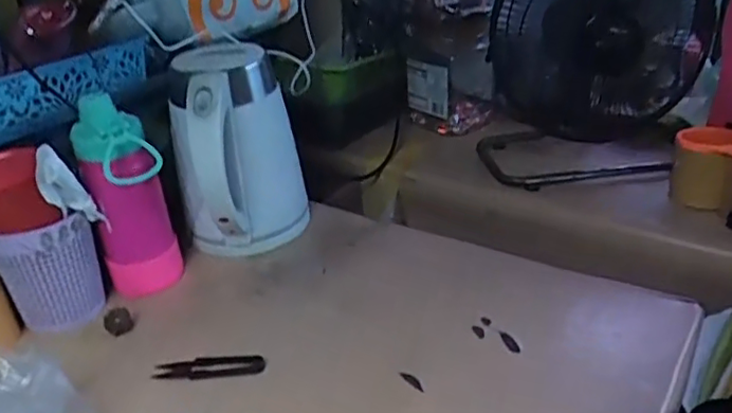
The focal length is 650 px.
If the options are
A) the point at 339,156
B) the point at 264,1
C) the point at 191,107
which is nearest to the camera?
the point at 191,107

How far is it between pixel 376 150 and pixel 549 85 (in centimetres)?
27.3

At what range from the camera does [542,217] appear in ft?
2.780

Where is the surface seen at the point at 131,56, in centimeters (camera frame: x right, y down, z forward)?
(-27.1, -17.3, 75.3)

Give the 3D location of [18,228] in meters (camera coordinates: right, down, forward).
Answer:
(-0.318, 0.020, 0.596)

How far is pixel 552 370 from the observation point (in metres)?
0.597

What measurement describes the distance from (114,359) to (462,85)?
71.5 centimetres

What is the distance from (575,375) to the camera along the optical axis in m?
0.592

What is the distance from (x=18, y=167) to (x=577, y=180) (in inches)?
26.48

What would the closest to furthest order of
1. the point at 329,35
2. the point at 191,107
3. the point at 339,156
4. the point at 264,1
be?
the point at 191,107, the point at 264,1, the point at 339,156, the point at 329,35

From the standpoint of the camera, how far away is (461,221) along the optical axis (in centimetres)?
89.2

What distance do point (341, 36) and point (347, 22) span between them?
25 mm

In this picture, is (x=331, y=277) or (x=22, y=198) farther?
(x=331, y=277)

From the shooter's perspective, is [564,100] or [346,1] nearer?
[564,100]

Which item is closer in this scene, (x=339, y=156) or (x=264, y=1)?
(x=264, y=1)

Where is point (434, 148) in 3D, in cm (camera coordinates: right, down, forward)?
(10.4, -8.8, 99.0)

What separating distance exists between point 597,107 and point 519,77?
0.525ft

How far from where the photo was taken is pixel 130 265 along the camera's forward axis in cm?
70.4

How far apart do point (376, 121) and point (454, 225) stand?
28.5 cm

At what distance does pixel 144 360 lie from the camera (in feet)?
2.006

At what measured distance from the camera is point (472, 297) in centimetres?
64.9

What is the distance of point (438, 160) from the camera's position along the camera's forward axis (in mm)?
962

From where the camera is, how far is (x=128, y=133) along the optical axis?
2.048 feet
